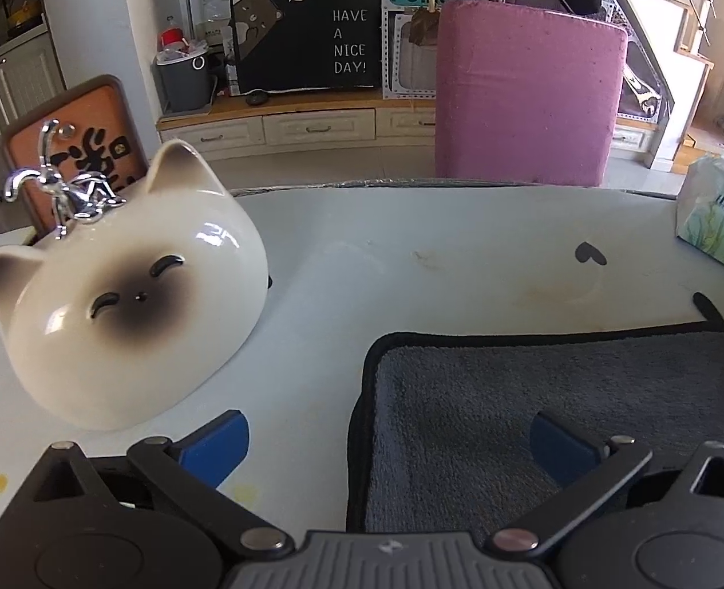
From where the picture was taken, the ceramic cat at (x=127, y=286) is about 6.8 in away.
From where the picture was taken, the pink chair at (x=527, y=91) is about 52.1 in away.
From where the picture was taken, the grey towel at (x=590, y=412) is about 7.7 in away.
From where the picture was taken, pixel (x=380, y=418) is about 7.7 in away.
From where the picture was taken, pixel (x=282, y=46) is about 59.2 in away.
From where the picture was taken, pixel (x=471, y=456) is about 7.4 in away.
